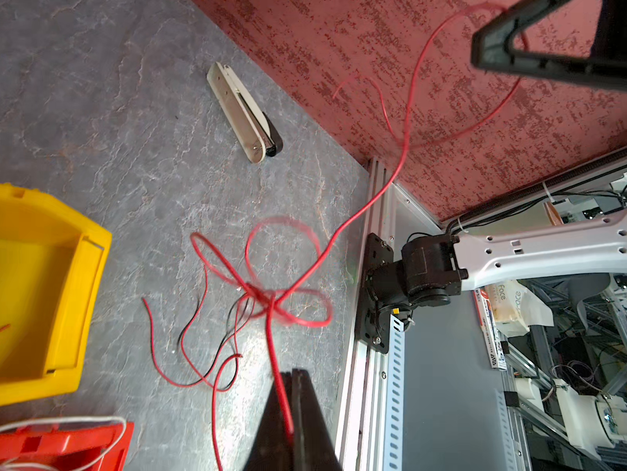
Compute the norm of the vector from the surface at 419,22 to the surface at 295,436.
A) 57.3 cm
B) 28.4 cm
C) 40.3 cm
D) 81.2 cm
A

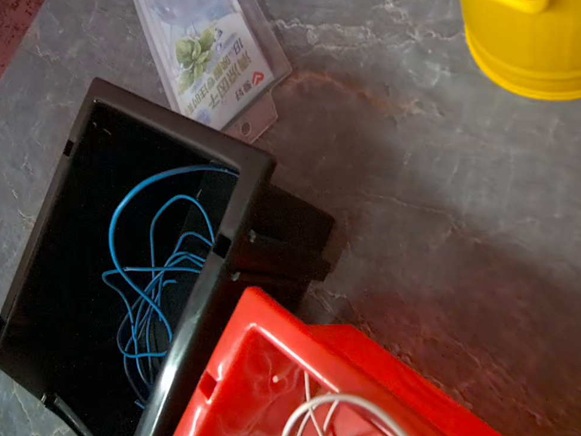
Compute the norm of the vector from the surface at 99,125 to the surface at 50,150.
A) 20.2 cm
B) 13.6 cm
A

